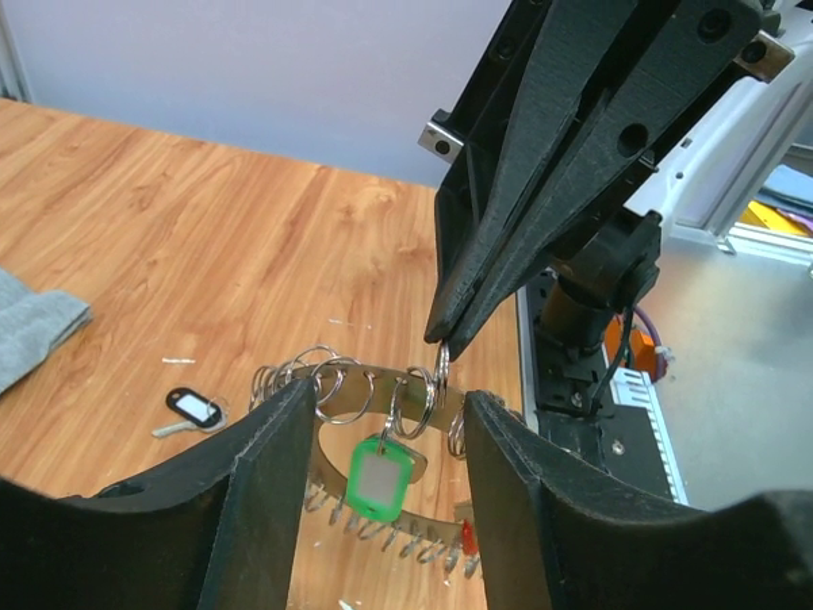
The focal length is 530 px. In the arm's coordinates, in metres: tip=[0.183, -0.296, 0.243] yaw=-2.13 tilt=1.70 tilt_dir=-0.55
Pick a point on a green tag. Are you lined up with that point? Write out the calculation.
Green tag: pixel (378, 480)
Going straight down, the gripper lands at: (372, 471)
Offset right in the image ≈ 0.002 m
Offset up in the image ≈ -0.001 m
Image right, in the arm's axes = (cos(yaw), sin(yaw)) = (cos(-2.13), sin(-2.13)) = (-0.531, -0.848)
Image up, in the arm's axes = (-sin(yaw), cos(yaw)) = (0.848, -0.531)
Move = offset right × image right + offset up × image up = 0.002 × (-0.531, -0.848) + (-0.001) × (0.848, -0.531) = (-0.002, -0.001) m
Goal = tip + move = (0.183, -0.296) + (-0.002, -0.001) = (0.181, -0.297) m
Length of the move = √((-0.002)² + (-0.001)²) = 0.002 m
Lined up (within 0.02 m)? 0.002 < 0.02, so yes
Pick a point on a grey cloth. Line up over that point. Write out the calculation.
Grey cloth: pixel (6, 327)
Going straight down, the gripper lands at: (372, 471)
Offset right in the image ≈ -0.285 m
Offset up in the image ≈ 0.201 m
Image right, in the arm's axes = (cos(yaw), sin(yaw)) = (cos(-2.13), sin(-2.13)) = (-0.531, -0.848)
Image up, in the arm's axes = (-sin(yaw), cos(yaw)) = (0.848, -0.531)
Move = offset right × image right + offset up × image up = -0.285 × (-0.531, -0.848) + 0.201 × (0.848, -0.531) = (0.322, 0.135) m
Goal = tip + move = (0.183, -0.296) + (0.322, 0.135) = (0.505, -0.161) m
Length of the move = √(0.322² + 0.135²) = 0.349 m
Lined up before the move (within 0.02 m)? 0.349 ≥ 0.02, so no
